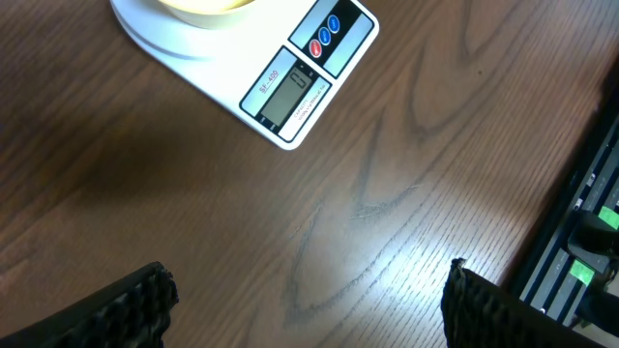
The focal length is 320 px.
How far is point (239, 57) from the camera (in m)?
0.266
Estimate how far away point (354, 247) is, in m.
0.296
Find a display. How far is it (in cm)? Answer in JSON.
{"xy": [295, 85], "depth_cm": 27.6}
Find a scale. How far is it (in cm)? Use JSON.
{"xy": [272, 64], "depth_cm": 27.1}
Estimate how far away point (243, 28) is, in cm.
25.5
